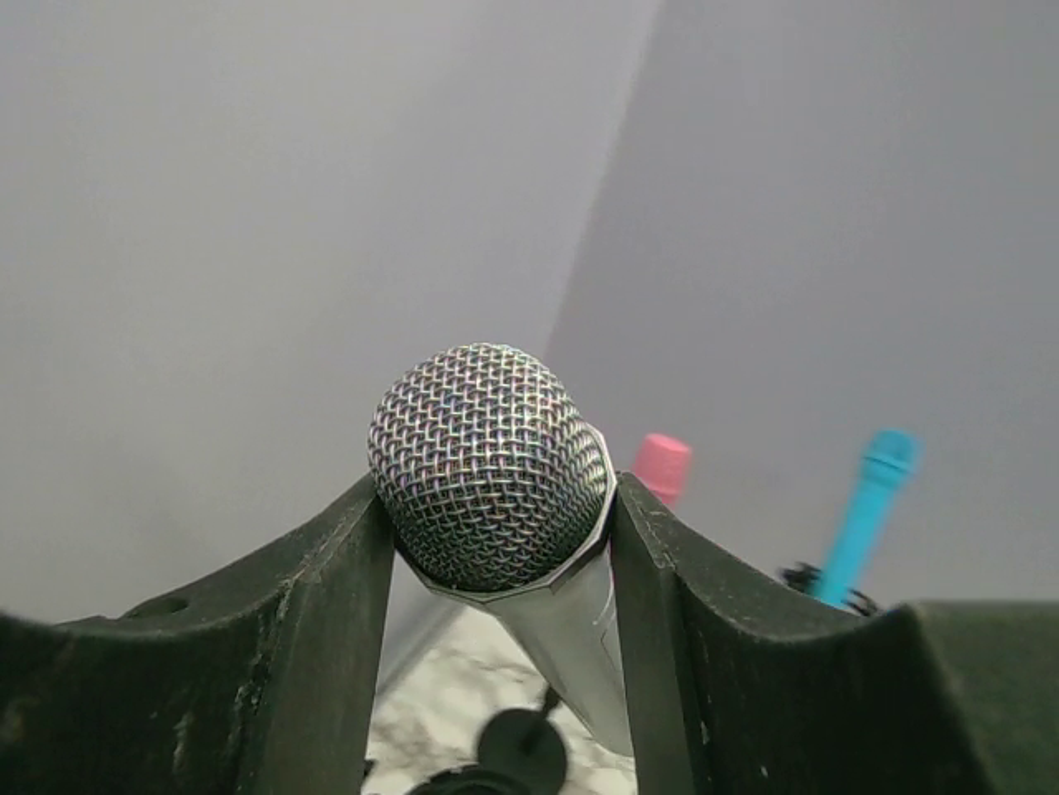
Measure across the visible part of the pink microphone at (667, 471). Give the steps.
Real span ~ 4.6 cm
Edge pixels: (636, 461), (688, 478)
Span in pixels = sqrt((688 - 636)**2 + (478 - 461)**2) = 55 px
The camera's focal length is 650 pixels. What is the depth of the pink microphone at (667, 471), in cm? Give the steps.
Depth = focal length * real span / span in pixels = 650 * 4.6 / 55 = 54.4 cm
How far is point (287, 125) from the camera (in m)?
0.34
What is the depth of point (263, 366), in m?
0.39
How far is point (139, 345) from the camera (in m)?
0.31
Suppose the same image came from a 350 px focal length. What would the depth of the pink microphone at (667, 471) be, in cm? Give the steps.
Depth = focal length * real span / span in pixels = 350 * 4.6 / 55 = 29.3 cm
